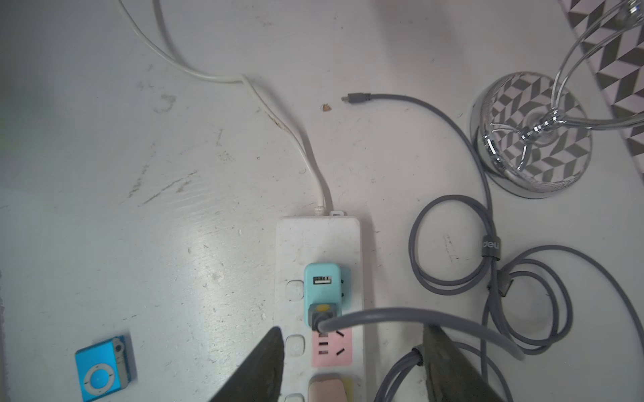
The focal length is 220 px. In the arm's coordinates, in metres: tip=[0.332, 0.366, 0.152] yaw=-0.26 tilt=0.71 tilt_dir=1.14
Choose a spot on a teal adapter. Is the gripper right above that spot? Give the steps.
Teal adapter: at (322, 288)
Spot straight below the gripper: (322, 306)
Offset right in the picture ≈ 0.001 m
Offset up in the picture ≈ 0.012 m
Picture right, in the arm's axes = (cos(yaw), sin(yaw)) = (cos(-0.26), sin(-0.26)) = (0.966, -0.257)
Picture up, in the arm's axes = (-sin(yaw), cos(yaw)) = (0.257, 0.966)
Move = offset right × picture right + offset up × picture up = 0.001 × (0.966, -0.257) + 0.012 × (0.257, 0.966) = (0.004, 0.011) m
Goal = tip + move = (0.332, 0.366) + (0.004, 0.011) = (0.336, 0.377) m
Distance to move = √(0.004² + 0.011²) = 0.012 m
Lined up (within 0.02 m)? 0.012 < 0.02, so yes
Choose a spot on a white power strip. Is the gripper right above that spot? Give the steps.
White power strip: at (318, 237)
Spot straight below the gripper: (322, 306)
Offset right in the picture ≈ -0.002 m
Offset up in the picture ≈ 0.051 m
Picture right, in the arm's axes = (cos(yaw), sin(yaw)) = (cos(-0.26), sin(-0.26)) = (0.966, -0.257)
Picture up, in the arm's axes = (-sin(yaw), cos(yaw)) = (0.257, 0.966)
Move = offset right × picture right + offset up × picture up = -0.002 × (0.966, -0.257) + 0.051 × (0.257, 0.966) = (0.011, 0.050) m
Goal = tip + move = (0.332, 0.366) + (0.011, 0.050) = (0.343, 0.416) m
Distance to move = √(0.011² + 0.050²) = 0.051 m
Lined up (within 0.02 m)? 0.051 ≥ 0.02, so no
